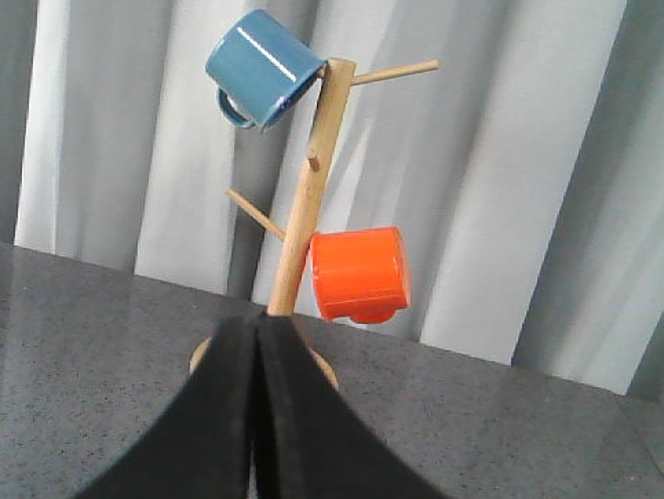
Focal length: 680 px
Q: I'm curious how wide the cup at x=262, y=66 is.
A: approx. 2.7 inches
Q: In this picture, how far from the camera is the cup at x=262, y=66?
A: approx. 18.9 inches
